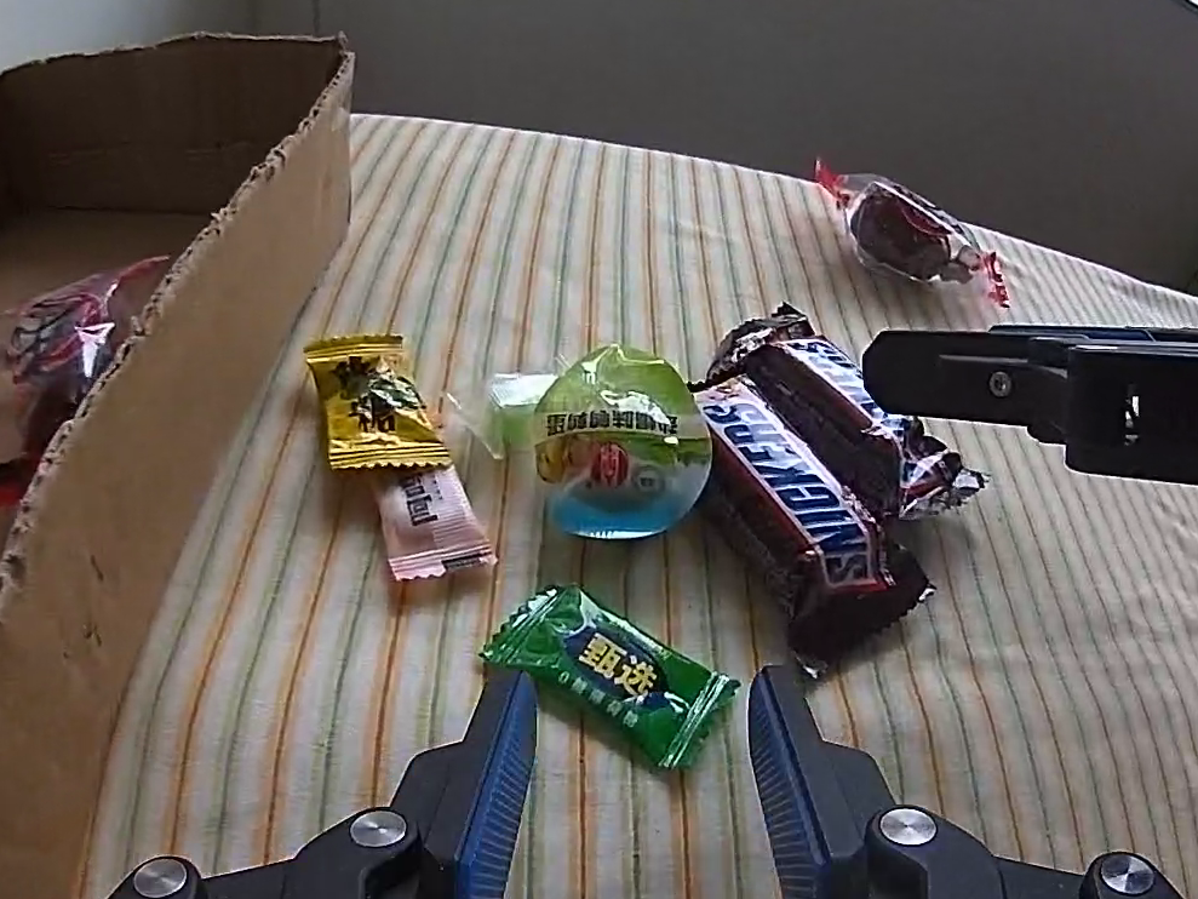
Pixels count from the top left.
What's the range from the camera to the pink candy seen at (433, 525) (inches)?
6.1 in
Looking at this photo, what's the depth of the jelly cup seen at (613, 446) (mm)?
160 mm
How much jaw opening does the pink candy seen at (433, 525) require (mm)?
21 mm
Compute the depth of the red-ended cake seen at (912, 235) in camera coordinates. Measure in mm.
252 mm
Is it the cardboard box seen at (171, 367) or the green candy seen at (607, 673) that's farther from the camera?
the green candy
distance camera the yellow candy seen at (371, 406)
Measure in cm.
16.6 cm
